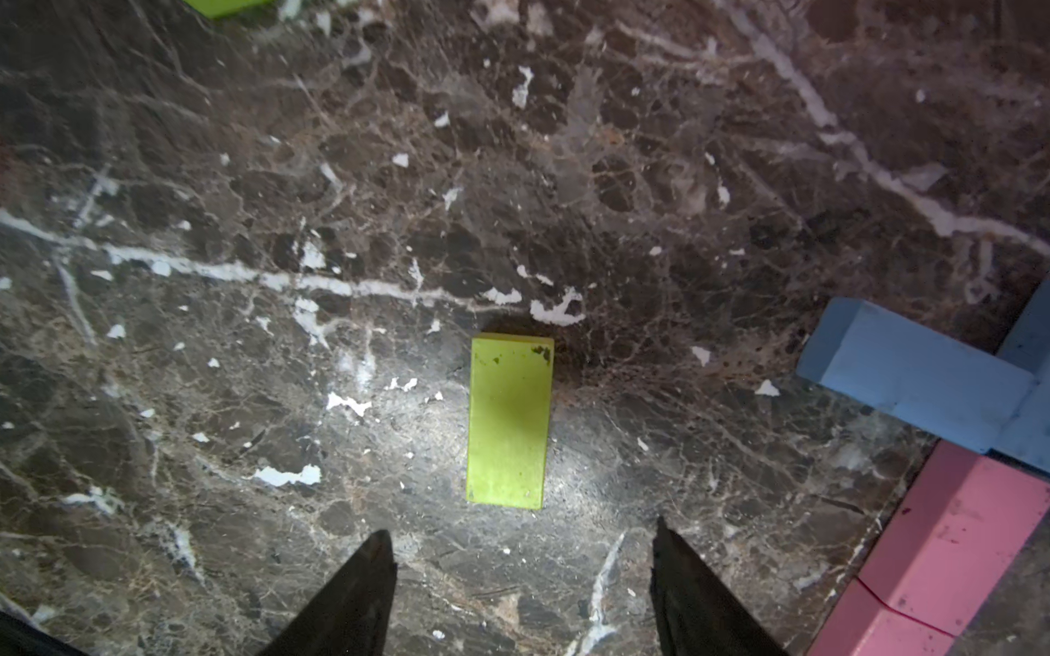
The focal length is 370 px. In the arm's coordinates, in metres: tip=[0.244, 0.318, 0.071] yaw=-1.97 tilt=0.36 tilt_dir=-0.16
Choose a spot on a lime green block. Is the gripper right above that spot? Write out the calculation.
Lime green block: at (509, 420)
Where the gripper would land: (532, 471)
Gap right in the image ~ -0.009 m
Gap up in the image ~ 0.018 m
Image right, in the arm's axes = (cos(yaw), sin(yaw)) = (cos(-1.97), sin(-1.97)) = (-0.389, -0.921)
Image up, in the arm's axes = (-sin(yaw), cos(yaw)) = (0.921, -0.389)
Move = gap right * image right + gap up * image up = -0.009 * (-0.389, -0.921) + 0.018 * (0.921, -0.389) = (0.020, 0.001) m
New position = tip + move = (0.244, 0.318) + (0.020, 0.001) = (0.264, 0.319) m
Distance to move = sqrt(0.020**2 + 0.001**2) = 0.02002 m
Lined up (within 0.02 m)? 0.02002 >= 0.02, so no
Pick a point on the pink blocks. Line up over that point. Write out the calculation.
Pink blocks: at (955, 527)
Where the gripper would land: (532, 471)
Gap right in the image ~ 0.149 m
Gap up in the image ~ -0.015 m
Image right, in the arm's axes = (cos(yaw), sin(yaw)) = (cos(-1.97), sin(-1.97)) = (-0.389, -0.921)
Image up, in the arm's axes = (-sin(yaw), cos(yaw)) = (0.921, -0.389)
Move = gap right * image right + gap up * image up = 0.149 * (-0.389, -0.921) + (-0.015) * (0.921, -0.389) = (-0.072, -0.131) m
New position = tip + move = (0.244, 0.318) + (-0.072, -0.131) = (0.172, 0.187) m
Distance to move = sqrt((-0.072)**2 + (-0.131)**2) = 0.149 m
Lined up to begin with (within 0.02 m)? 0.149 >= 0.02, so no
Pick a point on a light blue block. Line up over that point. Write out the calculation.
Light blue block: at (909, 381)
Where the gripper would land: (532, 471)
Gap right in the image ~ 0.125 m
Gap up in the image ~ 0.034 m
Image right, in the arm's axes = (cos(yaw), sin(yaw)) = (cos(-1.97), sin(-1.97)) = (-0.389, -0.921)
Image up, in the arm's axes = (-sin(yaw), cos(yaw)) = (0.921, -0.389)
Move = gap right * image right + gap up * image up = 0.125 * (-0.389, -0.921) + 0.034 * (0.921, -0.389) = (-0.017, -0.128) m
New position = tip + move = (0.244, 0.318) + (-0.017, -0.128) = (0.227, 0.190) m
Distance to move = sqrt((-0.017)**2 + (-0.128)**2) = 0.129 m
Lined up to begin with (within 0.02 m)? 0.129 >= 0.02, so no
